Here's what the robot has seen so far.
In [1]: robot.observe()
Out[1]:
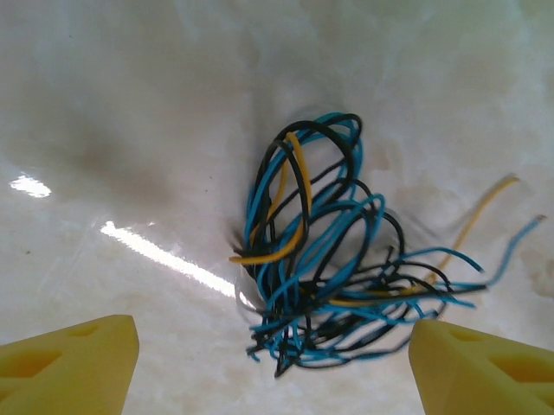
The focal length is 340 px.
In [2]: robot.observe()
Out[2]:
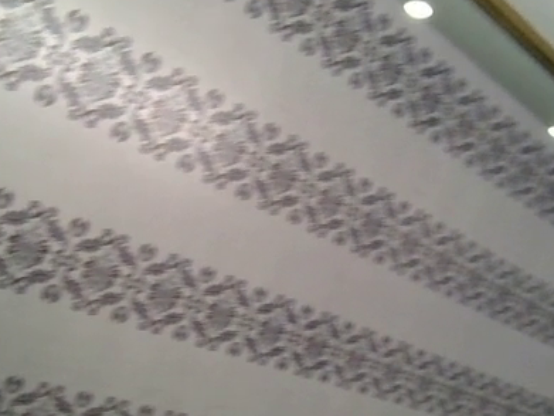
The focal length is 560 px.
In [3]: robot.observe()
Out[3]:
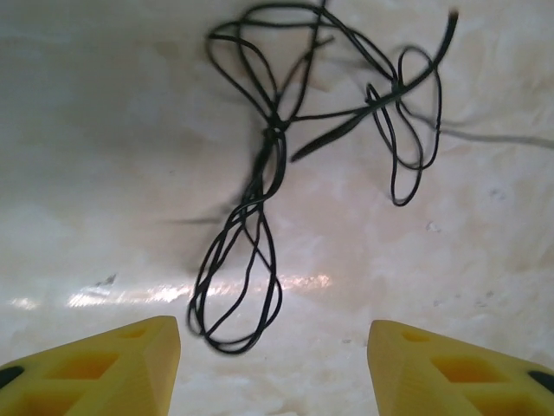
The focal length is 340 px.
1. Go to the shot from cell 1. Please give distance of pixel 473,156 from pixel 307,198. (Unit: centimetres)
Approximately 8.6 centimetres
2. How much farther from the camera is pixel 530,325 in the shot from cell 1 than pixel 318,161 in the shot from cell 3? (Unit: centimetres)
3.7 centimetres
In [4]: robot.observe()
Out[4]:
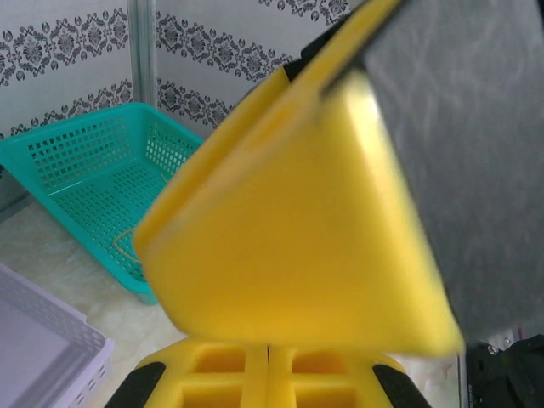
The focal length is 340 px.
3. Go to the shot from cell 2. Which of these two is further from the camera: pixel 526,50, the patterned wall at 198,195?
Pixel 526,50
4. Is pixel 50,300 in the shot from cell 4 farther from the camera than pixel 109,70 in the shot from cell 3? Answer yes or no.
Yes
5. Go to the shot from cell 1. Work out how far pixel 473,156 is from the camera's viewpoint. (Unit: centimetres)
Approximately 15.1 centimetres
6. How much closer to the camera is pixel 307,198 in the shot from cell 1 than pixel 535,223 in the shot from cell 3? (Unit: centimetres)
11.3 centimetres
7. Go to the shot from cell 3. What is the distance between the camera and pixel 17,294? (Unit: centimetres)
Approximately 14.0 centimetres
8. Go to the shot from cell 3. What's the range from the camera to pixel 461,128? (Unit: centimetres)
Approximately 19.3 centimetres
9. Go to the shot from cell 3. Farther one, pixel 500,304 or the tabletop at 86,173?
Pixel 500,304
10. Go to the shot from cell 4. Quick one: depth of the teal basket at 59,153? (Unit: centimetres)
Approximately 54.2 centimetres
